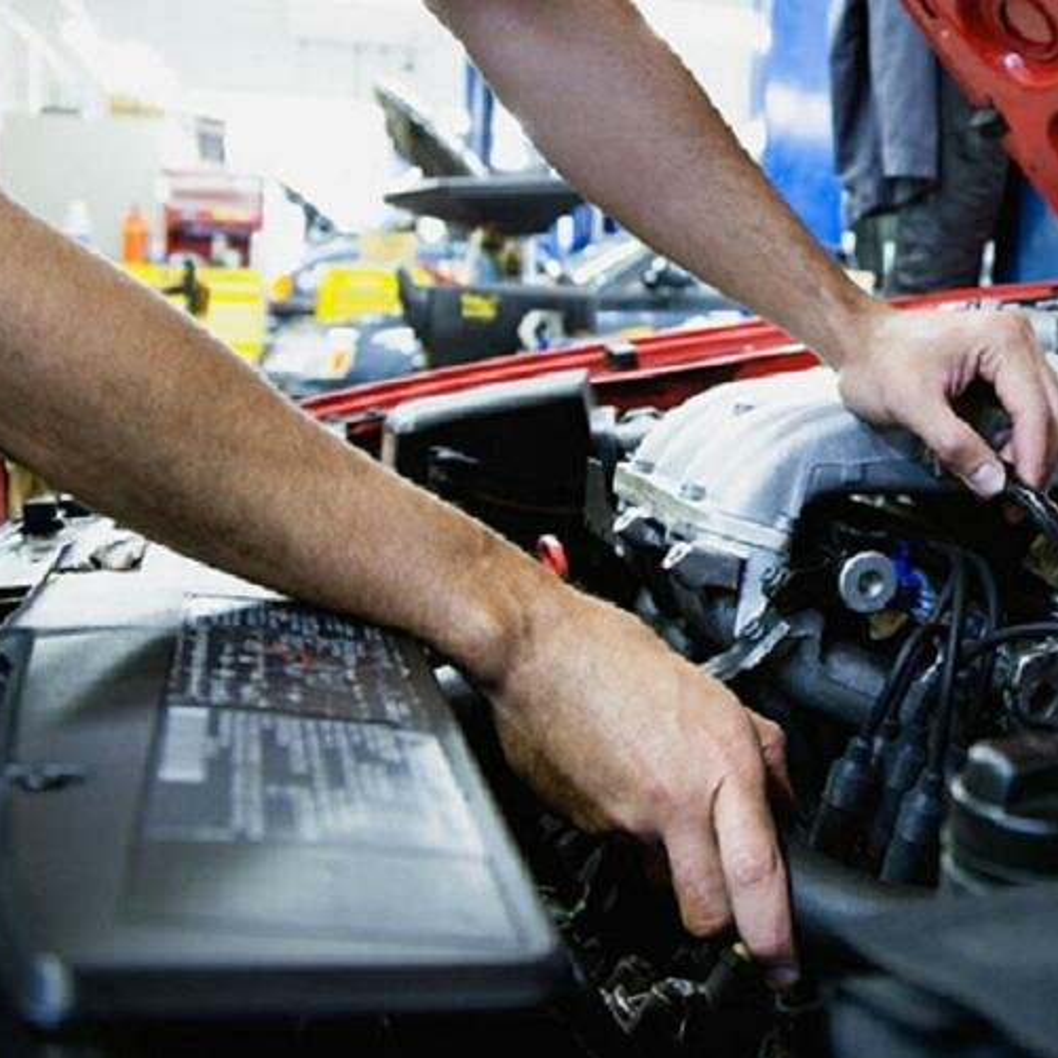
Input: What distance is the black cap at column 1046, row 807 from the camera at?
Output: 746 mm.
Input: How far from the camera would you say the warning label sticker at column 303, row 782 is?
Output: 769 mm.
Input: Measure the straight-line distance from the warning label sticker at column 303, row 782 to the black cap at column 1046, row 807.
Output: 266 mm.
